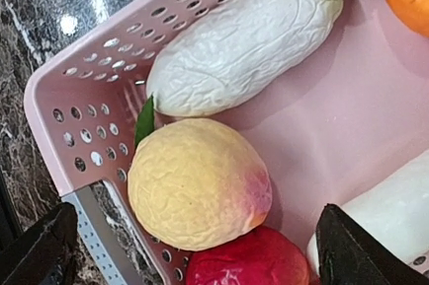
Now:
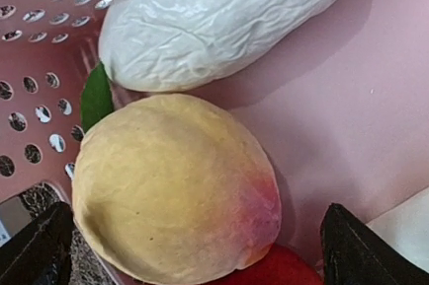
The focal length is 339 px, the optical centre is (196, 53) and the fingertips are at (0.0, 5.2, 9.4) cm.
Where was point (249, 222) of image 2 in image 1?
[251, 194]
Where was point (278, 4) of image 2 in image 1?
[269, 59]
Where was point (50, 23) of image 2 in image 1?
[112, 67]
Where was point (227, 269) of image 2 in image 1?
[238, 229]
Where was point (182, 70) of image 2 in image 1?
[207, 101]
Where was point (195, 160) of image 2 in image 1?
[218, 153]
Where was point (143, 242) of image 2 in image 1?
[185, 206]
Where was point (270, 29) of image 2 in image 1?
[263, 75]
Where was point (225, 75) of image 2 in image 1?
[234, 105]
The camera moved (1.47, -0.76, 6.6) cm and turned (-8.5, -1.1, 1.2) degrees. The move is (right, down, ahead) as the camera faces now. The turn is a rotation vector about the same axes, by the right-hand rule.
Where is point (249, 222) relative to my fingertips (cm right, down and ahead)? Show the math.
In image 1: (251, 194)
Lens distortion: large, but it mostly cancels out here
Without the rotation = (251, 194) rotated by (8.5, 1.1, -1.2) degrees = (257, 137)
Disparity in y = 137 − 222 = -85 px
Pixels from centre = 137 − 53 = 84 px
Depth = (focal length × move down − pixels from centre × move ahead) ÷ disparity = (339 × (-0.76) − 84 × 6.6) ÷ (-85) = (-257.64 − 554.4) ÷ (-85) = -812.04 ÷ (-85) = 9.6 cm
Right of the camera ≈ 1.6 cm
Down from the camera ≈ 5.2 cm
Offset = (right, down, depth) − fingertips = (1.6, 5.2, 9.6) − (0.0, 5.2, 9.4) = (1.6, 0.0, 0.2) cm
Between the fingers? yes
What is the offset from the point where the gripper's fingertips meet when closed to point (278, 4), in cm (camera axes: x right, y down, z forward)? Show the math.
In image 1: (269, 59)
Lens distortion: small
Without the rotation = (269, 59) rotated by (8.5, 1.1, -1.2) degrees = (276, 7)
Disparity in y = 7 − 4 = 3 px, too small to triangulate
Depth ≈ 10.3 cm
Right of the camera = (x − centre x) × depth ÷ focal length = (278 − 196) × 10.3 ÷ 339 = 2.5 cm
Down from the camera = (y − centre y) × depth ÷ focal length = (4 − 53) × 10.3 ÷ 339 = -1.5 cm
Offset = (right, down, depth) − fingertips = (2.5, -1.5, 10.3) − (0.0, 5.2, 9.4) = (2.5, -6.7, 0.9) cm
Between the fingers? no
